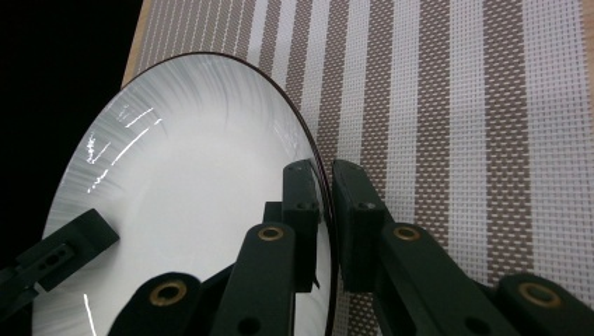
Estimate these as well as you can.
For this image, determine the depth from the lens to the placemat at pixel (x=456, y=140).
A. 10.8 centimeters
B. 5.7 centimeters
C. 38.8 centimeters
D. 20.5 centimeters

A. 10.8 centimeters

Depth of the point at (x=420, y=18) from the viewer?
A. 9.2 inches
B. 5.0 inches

B. 5.0 inches

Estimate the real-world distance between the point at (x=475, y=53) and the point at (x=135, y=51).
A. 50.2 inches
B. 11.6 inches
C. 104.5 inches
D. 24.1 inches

B. 11.6 inches

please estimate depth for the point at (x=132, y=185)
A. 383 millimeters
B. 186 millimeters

B. 186 millimeters

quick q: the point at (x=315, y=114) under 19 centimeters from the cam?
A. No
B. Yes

B. Yes

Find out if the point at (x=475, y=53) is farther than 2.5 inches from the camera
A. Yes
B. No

A. Yes

